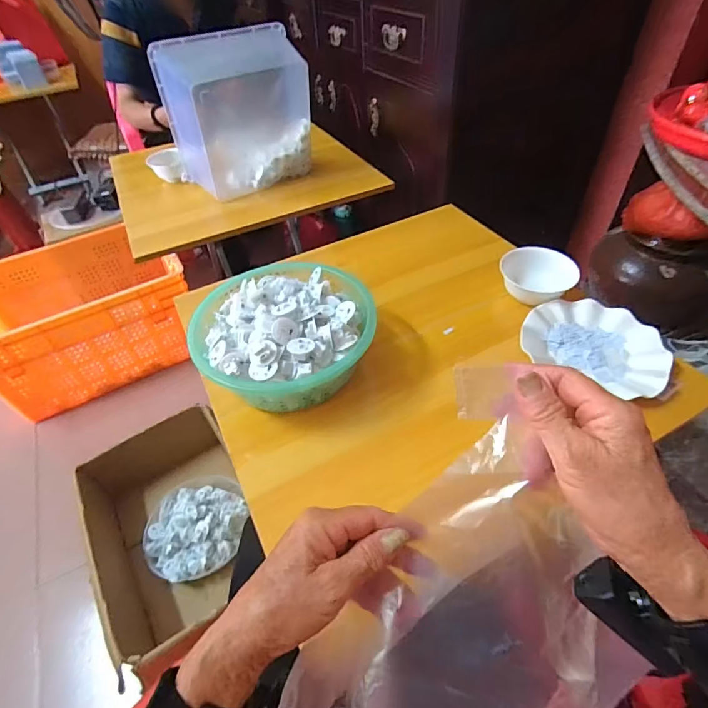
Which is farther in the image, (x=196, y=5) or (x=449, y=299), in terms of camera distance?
(x=196, y=5)

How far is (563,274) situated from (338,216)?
3.347ft

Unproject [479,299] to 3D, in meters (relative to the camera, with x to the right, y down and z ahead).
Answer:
(0.212, -0.092, 0.716)

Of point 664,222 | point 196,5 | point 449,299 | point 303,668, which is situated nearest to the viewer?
point 303,668

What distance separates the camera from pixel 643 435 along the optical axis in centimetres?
24.0

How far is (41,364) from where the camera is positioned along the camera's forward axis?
1.118m

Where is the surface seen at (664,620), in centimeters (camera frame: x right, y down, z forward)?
(17.5, 15.0, 23.9)

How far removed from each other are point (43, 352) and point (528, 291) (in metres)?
1.166

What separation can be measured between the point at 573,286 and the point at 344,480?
452 millimetres

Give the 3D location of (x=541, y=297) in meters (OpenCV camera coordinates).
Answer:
(0.292, -0.088, 0.661)

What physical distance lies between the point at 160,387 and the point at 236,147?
749mm

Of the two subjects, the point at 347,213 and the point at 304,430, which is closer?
the point at 304,430

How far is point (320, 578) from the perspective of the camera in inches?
10.31

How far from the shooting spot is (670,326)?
3.890 feet

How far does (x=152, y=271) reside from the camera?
1460 millimetres

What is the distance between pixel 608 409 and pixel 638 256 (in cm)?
104.7

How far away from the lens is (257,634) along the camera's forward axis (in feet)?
0.813

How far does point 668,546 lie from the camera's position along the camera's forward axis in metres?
0.220

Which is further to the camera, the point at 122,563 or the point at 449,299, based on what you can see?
the point at 122,563

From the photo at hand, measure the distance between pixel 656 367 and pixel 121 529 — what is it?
3.507 feet

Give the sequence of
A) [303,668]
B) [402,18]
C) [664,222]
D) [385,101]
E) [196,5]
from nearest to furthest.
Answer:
[303,668] < [402,18] < [664,222] < [385,101] < [196,5]

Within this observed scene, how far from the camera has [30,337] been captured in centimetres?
105.0

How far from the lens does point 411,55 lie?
92.9 centimetres
